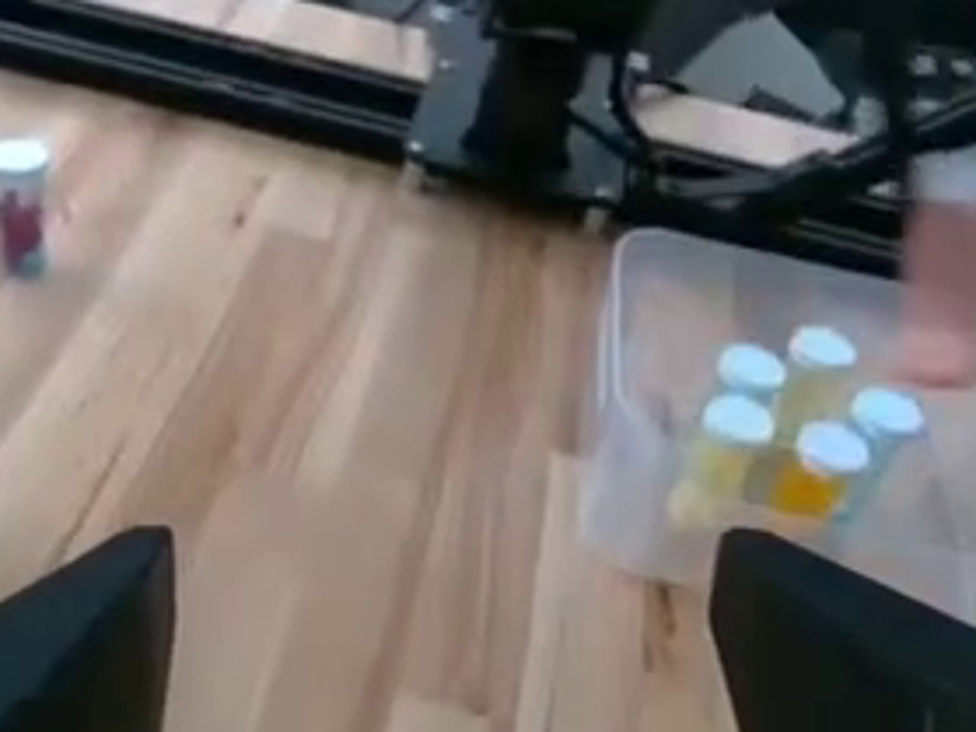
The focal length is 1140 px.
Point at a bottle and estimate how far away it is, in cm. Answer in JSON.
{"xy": [827, 464], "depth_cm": 43.0}
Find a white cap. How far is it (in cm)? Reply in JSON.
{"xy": [732, 418], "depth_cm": 43.9}
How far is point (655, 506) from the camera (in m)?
0.450
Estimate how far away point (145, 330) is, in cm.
52.6
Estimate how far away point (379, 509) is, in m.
0.469
